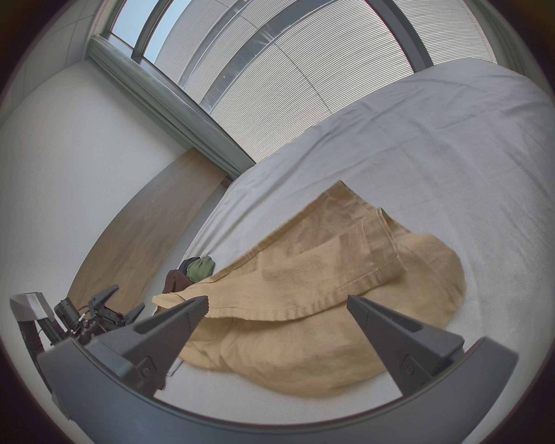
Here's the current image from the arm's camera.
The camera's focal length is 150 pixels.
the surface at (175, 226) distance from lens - 33.4 inches
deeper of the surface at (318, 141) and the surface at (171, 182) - the surface at (171, 182)
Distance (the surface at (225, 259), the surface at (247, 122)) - 39.3 inches
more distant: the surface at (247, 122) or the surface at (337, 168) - the surface at (247, 122)
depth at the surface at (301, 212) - 10.2 inches
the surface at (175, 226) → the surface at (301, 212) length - 35.7 inches
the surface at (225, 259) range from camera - 15.8 inches
